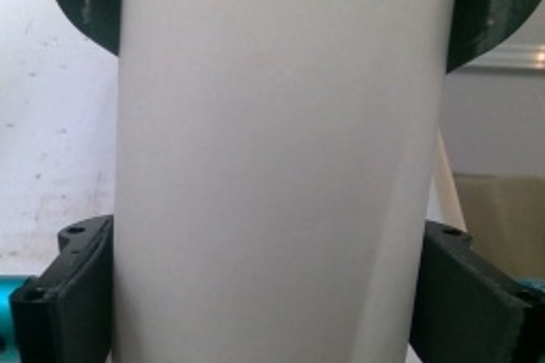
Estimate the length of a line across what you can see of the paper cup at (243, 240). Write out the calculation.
True size ~ 5.7 cm
Edge pixels: (113, 235), (422, 249)
Size in the image = sqrt((422 - 113)**2 + (249 - 235)**2) = 309 px
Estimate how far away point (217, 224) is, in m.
0.073
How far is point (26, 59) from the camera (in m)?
0.294
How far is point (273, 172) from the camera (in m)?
0.070
